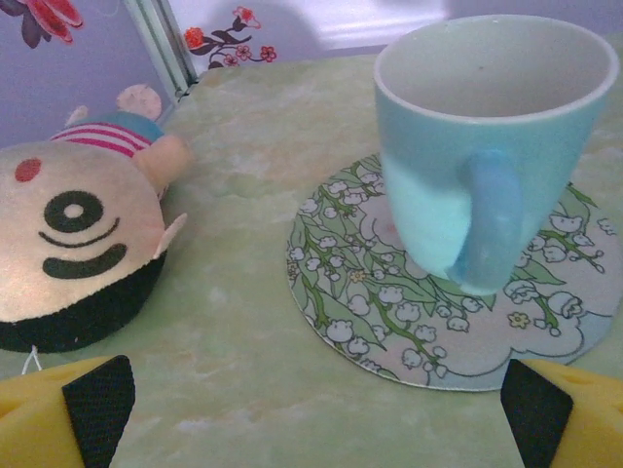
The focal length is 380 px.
If I drew a straight line from point <317, 97> to the pale blue ceramic mug near <487, 146>, how long would it be?
Roughly 266mm
Please report how much more distance separates the camera from point <317, 97> than from the pale blue ceramic mug near <487, 146>.
Roughly 241mm
Which of the two, point <504, 243> or point <51, 31>, is further from the camera?
Point <51, 31>
